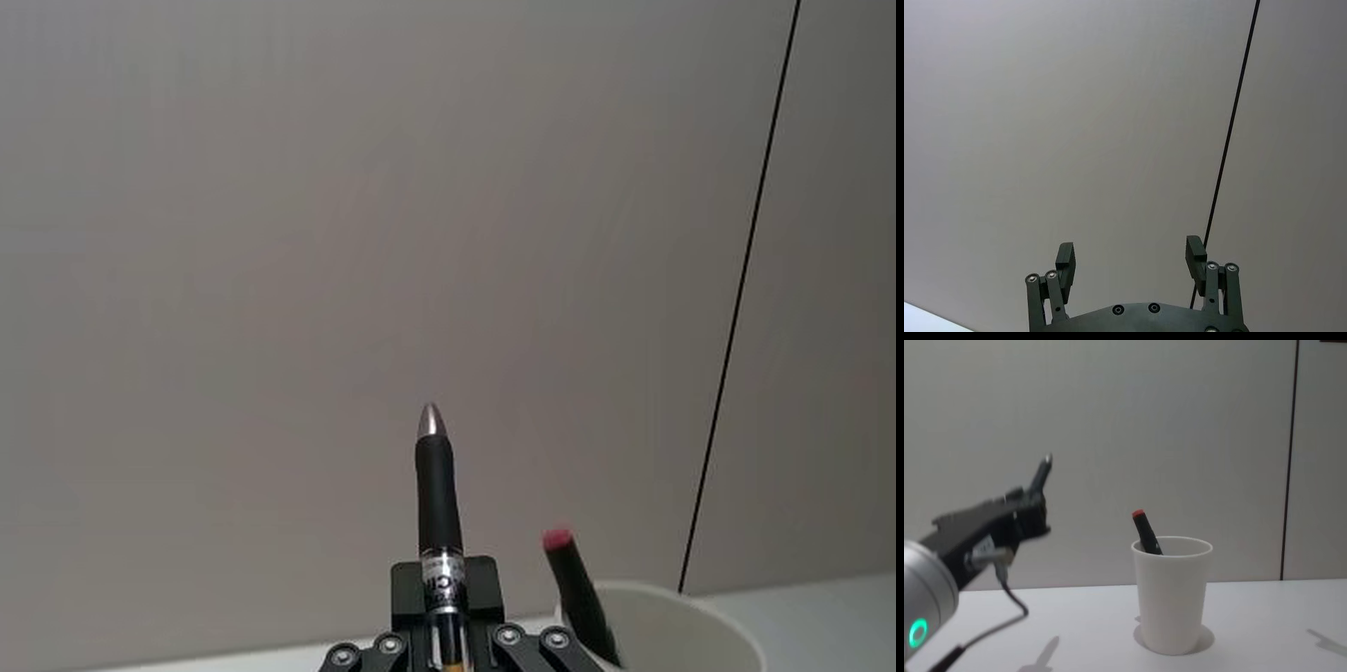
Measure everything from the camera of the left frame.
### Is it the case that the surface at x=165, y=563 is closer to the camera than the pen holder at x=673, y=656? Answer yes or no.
no

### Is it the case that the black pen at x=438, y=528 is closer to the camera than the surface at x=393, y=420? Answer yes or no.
yes

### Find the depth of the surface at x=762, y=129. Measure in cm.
It's about 51.9 centimeters away.

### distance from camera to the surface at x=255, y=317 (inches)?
About 15.0 inches.

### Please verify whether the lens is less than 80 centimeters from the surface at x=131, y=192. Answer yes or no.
yes

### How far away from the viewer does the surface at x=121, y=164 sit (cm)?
33.9 centimeters, roughly.

